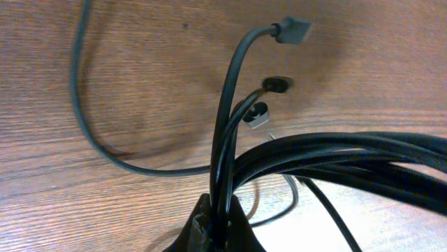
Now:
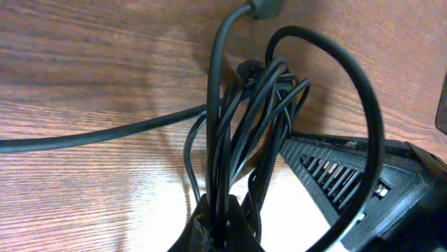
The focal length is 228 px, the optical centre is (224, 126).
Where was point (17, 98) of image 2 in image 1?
[140, 180]
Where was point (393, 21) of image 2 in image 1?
[412, 34]
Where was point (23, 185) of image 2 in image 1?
[149, 233]
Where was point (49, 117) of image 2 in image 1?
[157, 187]
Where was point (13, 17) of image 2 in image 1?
[134, 135]
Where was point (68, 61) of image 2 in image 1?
[163, 151]
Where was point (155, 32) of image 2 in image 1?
[209, 117]
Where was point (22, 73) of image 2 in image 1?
[141, 165]
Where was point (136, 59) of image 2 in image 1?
[201, 138]
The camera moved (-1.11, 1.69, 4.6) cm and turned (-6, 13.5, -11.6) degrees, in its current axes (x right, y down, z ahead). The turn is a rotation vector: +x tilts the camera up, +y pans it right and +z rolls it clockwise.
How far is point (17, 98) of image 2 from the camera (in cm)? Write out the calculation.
Same point in image 1: (140, 180)
Lens distortion: small
Without the rotation = (140, 180) rotated by (6, -13.5, 11.6) degrees = (66, 135)
Parallax in x = 66 - 17 = 49 px
Pixels from centre = 66 - 224 = -158 px
Depth = (focal length · move right - pixels from centre · move ahead) / parallax = (228 · (-1.11) - (-158) · 4.6) / 49 = (-253.08 - (-726.8)) / 49 = 473.72 / 49 = 9.7 cm
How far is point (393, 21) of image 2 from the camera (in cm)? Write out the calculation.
Same point in image 1: (412, 34)
Lens distortion: small
Without the rotation = (412, 34) rotated by (6, -13.5, 11.6) degrees = (354, 53)
Parallax in x = 354 - 393 = -39 px
Pixels from centre = 354 - 224 = 130 px
Depth = (focal length · move right - pixels from centre · move ahead) / parallax = (228 · (-1.11) - 130 · 4.6) / (-39) = (-253.08 - 598) / (-39) = -851.08 / (-39) = 21.8 cm
